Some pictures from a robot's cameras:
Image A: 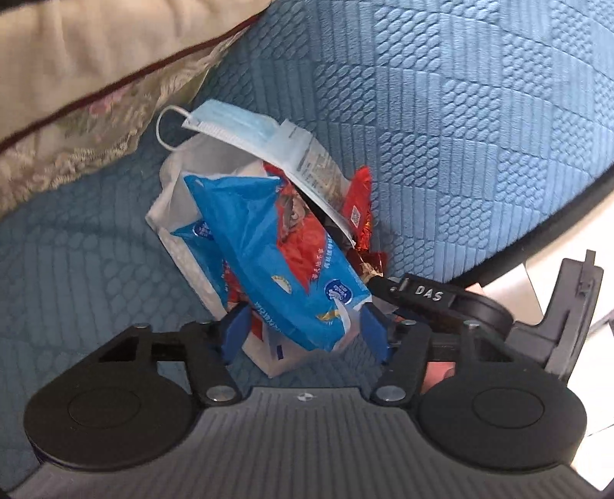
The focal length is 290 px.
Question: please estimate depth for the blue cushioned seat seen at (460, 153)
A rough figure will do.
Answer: 0.24 meters

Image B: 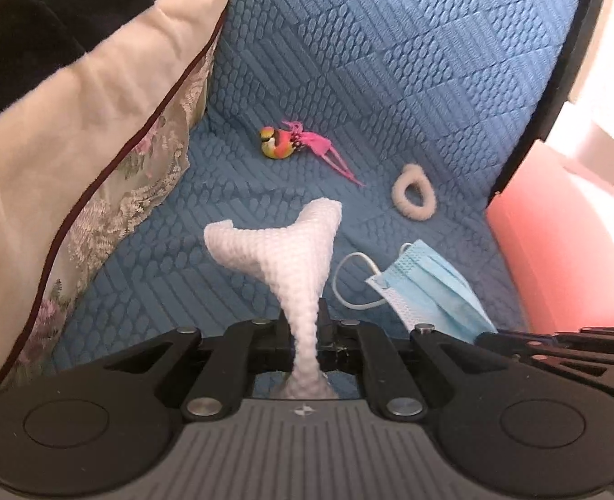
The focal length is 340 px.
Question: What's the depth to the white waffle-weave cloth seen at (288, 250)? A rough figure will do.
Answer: 0.14 meters

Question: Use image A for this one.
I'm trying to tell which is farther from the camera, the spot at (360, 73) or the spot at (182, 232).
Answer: the spot at (360, 73)

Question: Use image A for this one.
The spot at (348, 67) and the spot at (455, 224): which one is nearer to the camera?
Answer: the spot at (348, 67)

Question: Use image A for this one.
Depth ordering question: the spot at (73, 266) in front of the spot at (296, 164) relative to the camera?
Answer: yep

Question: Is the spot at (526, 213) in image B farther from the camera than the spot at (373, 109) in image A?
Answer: yep

